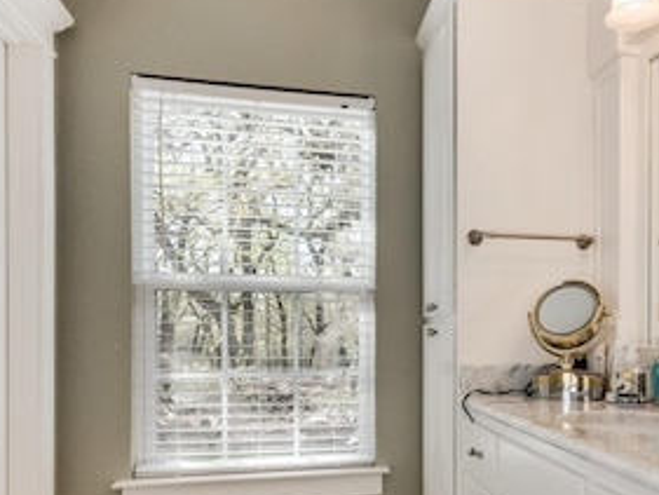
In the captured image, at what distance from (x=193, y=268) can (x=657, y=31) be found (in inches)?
69.7

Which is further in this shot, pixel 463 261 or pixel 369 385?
pixel 369 385

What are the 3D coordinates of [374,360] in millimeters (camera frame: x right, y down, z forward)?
(181, 441, 2638)

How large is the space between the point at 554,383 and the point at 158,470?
1481mm

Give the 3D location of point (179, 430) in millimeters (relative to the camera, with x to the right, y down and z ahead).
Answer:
(-525, 679, 2607)

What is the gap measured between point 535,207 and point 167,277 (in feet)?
4.44

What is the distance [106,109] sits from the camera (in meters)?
2.72

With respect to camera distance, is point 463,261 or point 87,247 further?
point 87,247

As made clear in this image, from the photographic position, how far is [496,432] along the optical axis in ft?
5.45

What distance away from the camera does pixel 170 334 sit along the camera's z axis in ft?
8.69

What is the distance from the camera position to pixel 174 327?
8.70 feet

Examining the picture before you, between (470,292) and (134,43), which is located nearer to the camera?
(470,292)

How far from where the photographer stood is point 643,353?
1851mm

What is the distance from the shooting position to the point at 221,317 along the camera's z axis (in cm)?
265

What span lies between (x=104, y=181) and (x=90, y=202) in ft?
0.29

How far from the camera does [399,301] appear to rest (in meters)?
2.66

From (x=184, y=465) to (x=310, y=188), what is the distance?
1124 millimetres

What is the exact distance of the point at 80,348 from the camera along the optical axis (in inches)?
103

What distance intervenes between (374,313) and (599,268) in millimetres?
910

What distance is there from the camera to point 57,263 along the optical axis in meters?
2.64

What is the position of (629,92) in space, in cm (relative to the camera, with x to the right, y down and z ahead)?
(92, -48, 200)
